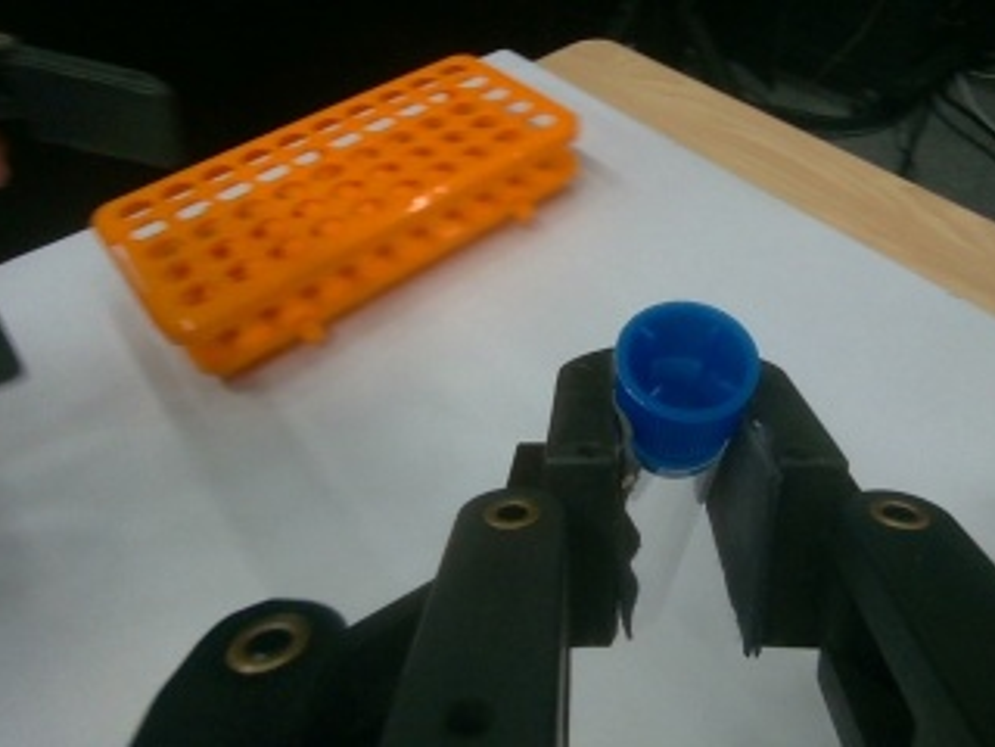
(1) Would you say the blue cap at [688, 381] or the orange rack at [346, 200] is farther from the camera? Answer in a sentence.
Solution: As for the blue cap at [688, 381] and the orange rack at [346, 200], the farther away is the orange rack.
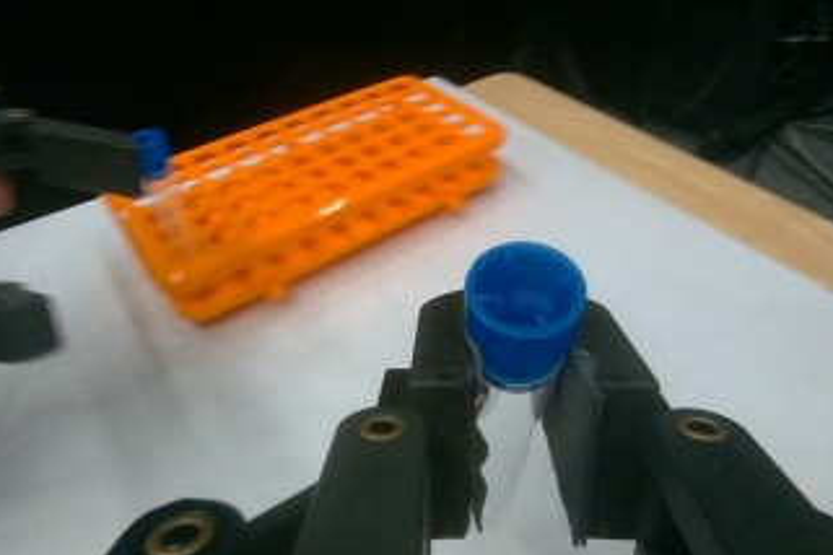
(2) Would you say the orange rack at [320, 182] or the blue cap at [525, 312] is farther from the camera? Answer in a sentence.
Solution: As for the orange rack at [320, 182] and the blue cap at [525, 312], the farther away is the orange rack.
